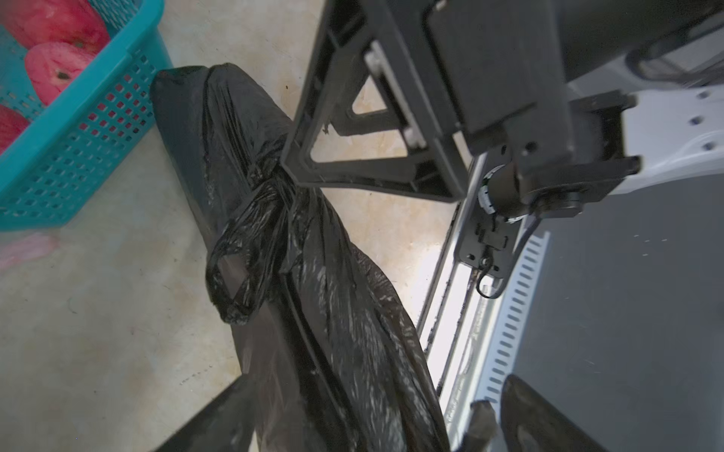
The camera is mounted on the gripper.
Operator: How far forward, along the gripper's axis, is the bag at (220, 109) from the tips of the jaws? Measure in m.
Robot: 0.157 metres
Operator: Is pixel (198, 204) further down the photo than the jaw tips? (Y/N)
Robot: N
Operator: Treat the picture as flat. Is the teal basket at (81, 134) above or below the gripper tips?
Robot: above
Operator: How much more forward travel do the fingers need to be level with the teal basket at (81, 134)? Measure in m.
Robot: 0.162 metres
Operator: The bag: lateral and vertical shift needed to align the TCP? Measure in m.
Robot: left by 0.117 metres and up by 0.082 metres
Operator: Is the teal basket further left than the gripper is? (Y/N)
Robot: Y
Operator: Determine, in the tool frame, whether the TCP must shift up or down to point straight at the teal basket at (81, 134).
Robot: up
